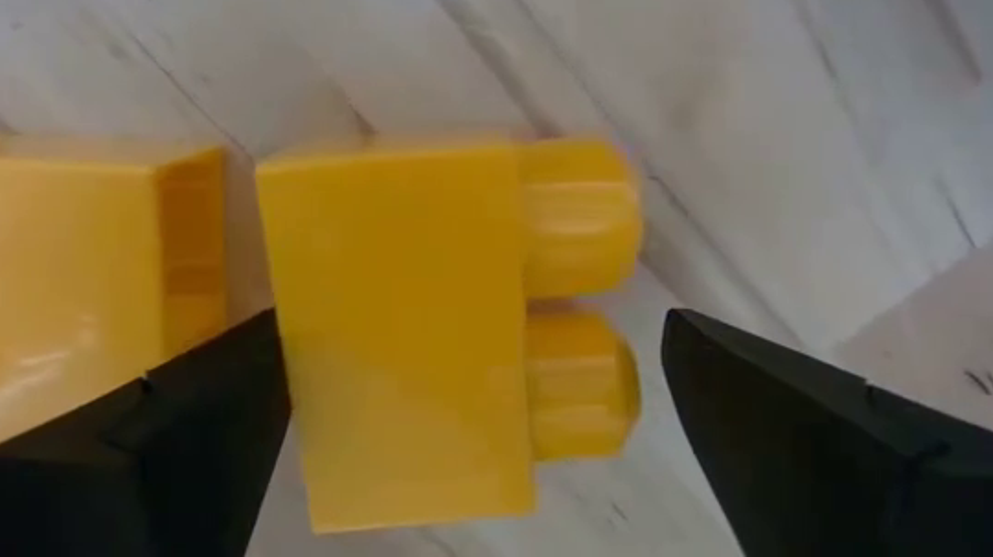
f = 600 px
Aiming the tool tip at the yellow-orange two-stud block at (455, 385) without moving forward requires 6 mm to the left and 0 mm down.
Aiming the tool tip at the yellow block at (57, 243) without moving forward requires 64 mm to the left and 23 mm up.
